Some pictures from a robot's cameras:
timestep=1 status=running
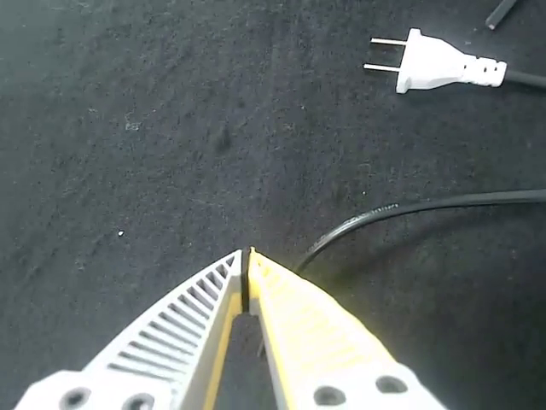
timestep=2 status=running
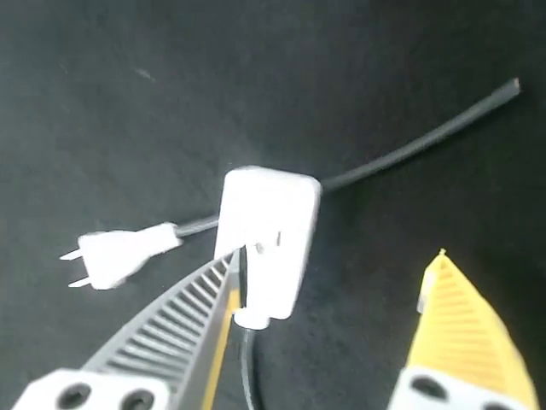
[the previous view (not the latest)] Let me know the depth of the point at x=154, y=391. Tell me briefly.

Roughly 7.1 cm from the viewpoint.

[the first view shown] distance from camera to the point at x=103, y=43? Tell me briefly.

It's roughly 21.6 cm from the lens.

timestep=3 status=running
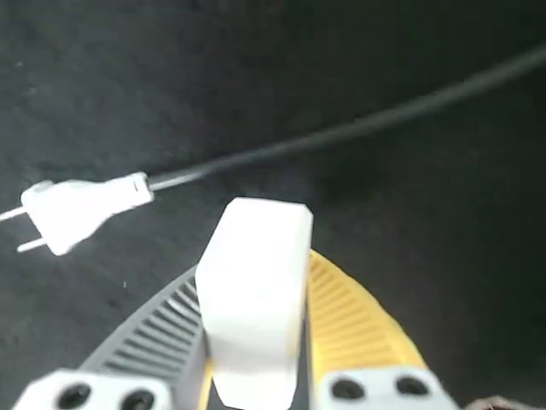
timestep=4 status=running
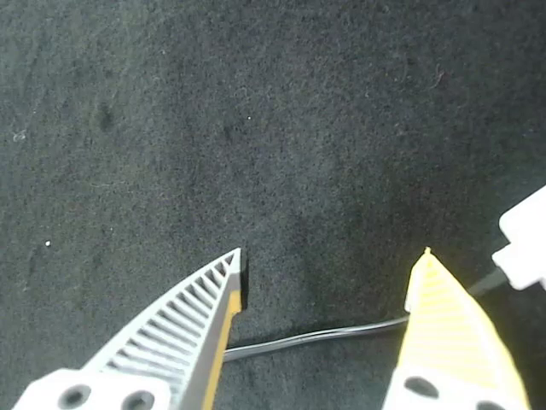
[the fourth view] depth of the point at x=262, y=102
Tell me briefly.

15.1 cm from the camera.

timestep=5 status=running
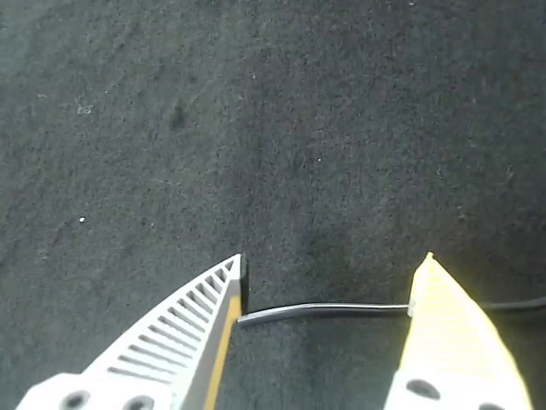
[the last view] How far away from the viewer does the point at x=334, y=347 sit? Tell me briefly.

Its depth is about 14.3 cm.

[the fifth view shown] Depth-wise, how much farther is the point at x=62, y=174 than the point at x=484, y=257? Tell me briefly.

Just about 4.8 cm.

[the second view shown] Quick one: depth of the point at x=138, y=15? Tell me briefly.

Approximately 16.2 cm.

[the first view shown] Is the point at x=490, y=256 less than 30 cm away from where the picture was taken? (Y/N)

Y

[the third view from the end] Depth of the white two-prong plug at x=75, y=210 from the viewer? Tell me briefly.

13.9 cm.

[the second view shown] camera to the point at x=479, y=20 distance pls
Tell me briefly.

Somewhere near 12.7 cm.

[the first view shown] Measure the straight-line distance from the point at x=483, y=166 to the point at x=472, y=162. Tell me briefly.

Approximately 0.4 cm.

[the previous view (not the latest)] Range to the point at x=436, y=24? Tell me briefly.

13.3 cm, roughly.

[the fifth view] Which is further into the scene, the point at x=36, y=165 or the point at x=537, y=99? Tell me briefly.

Looks like the point at x=36, y=165.

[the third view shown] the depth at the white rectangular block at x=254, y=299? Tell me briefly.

The depth is 8.7 cm.

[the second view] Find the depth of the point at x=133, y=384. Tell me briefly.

Roughly 7.4 cm from the viewpoint.

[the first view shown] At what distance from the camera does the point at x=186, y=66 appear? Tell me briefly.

About 19.7 cm from the camera.

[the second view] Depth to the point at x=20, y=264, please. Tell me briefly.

18.6 cm, roughly.

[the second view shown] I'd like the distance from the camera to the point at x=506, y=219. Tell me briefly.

Close to 12.8 cm.

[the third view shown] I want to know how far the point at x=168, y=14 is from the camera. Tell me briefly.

The camera is 12.0 cm from the point at x=168, y=14.

